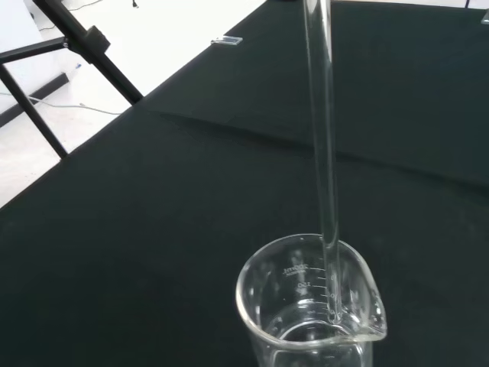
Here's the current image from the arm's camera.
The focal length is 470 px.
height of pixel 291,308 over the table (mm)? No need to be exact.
42
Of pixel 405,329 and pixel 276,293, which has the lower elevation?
pixel 405,329
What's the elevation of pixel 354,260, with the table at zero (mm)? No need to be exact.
97
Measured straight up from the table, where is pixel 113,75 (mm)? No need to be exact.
31
